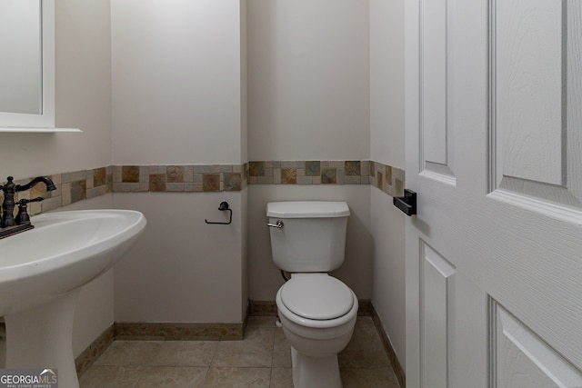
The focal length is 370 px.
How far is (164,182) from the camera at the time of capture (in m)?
2.06

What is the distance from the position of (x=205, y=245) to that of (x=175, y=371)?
0.64m

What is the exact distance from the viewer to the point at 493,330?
1.86 ft

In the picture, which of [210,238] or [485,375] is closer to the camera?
[485,375]

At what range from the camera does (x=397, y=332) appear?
1729mm

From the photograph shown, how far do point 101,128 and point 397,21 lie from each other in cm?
157

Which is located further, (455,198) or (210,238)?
(210,238)

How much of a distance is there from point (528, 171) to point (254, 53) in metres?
2.06

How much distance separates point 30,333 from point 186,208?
42.5 inches

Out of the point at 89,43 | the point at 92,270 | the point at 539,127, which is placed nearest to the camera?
the point at 539,127

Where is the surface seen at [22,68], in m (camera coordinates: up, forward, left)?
(0.46, 1.33, 0.97)

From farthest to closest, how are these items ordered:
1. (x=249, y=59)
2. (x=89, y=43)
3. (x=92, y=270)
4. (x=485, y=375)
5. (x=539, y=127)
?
(x=249, y=59) > (x=89, y=43) > (x=92, y=270) > (x=485, y=375) > (x=539, y=127)

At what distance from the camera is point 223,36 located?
2.01 m

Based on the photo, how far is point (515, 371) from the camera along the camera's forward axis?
1.67 ft

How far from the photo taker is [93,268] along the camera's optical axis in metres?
0.92

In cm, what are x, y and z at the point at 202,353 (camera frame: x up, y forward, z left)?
(-85, 196, 47)

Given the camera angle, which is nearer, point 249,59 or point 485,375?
point 485,375

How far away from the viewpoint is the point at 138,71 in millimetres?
2035

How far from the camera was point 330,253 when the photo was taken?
2045mm

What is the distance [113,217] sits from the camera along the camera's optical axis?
136cm

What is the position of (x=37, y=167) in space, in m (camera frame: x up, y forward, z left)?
(0.10, 1.43, 0.99)

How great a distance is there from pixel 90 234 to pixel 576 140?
1384 millimetres

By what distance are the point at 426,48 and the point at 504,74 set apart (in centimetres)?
34
